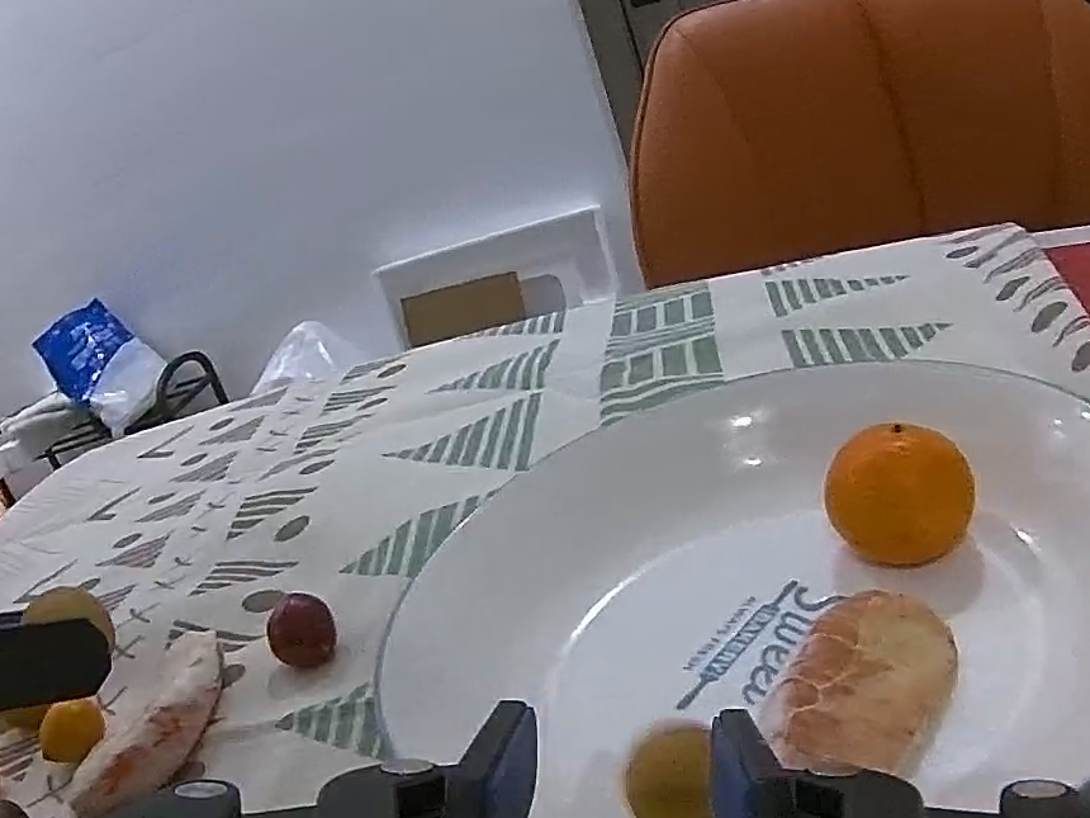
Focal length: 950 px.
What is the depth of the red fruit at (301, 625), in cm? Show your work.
True span ≈ 2.7 cm
Edge pixels: (301, 592), (301, 671)
Span in the image = 671 − 592 = 79 px
Depth = focal length × true span ÷ span in the image = 950 × 2.7 ÷ 79 = 32.5 cm
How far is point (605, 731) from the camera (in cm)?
23.7
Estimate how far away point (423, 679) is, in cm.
23.2
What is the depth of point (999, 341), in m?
0.356
